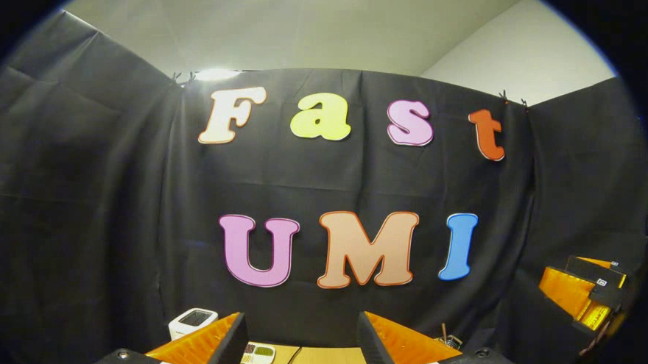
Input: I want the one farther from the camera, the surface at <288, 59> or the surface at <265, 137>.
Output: surface at <288, 59>
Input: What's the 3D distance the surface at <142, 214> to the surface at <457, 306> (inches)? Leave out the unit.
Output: 51.5
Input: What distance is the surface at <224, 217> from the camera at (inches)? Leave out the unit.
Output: 30.5
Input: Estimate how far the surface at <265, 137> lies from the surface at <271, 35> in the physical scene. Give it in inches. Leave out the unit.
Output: 48.3
